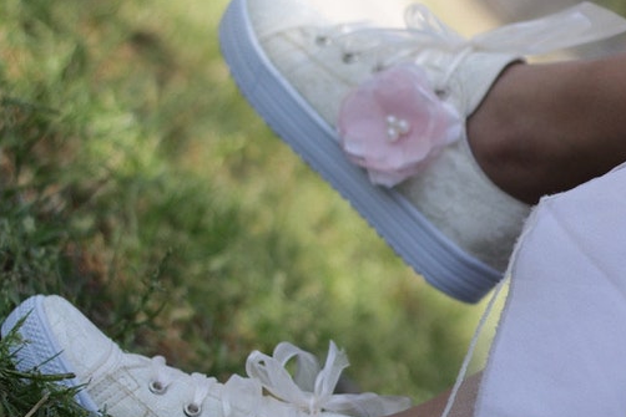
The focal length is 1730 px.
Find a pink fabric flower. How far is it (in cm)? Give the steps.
Location: (395, 125)
Opposite edges: (348, 156), (439, 97)
Span in the image = √((439 - 348)² + (156 - 97)²) = 108 px
Real span ≈ 6.5 cm
Distance = focal length · real span / span in the image = 1730 · 6.5 / 108 = 104.1 cm
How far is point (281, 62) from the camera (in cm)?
109.9
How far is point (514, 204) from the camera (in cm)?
102.9
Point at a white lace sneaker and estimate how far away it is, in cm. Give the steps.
Location: (395, 117)
Opposite edges: (231, 1), (526, 210)
Span in the image = √((526 - 231)² + (210 - 1)²) = 362 px
Real span ≈ 22.2 cm
Distance = focal length · real span / span in the image = 1730 · 22.2 / 362 = 106.1 cm
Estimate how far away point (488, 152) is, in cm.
102.9
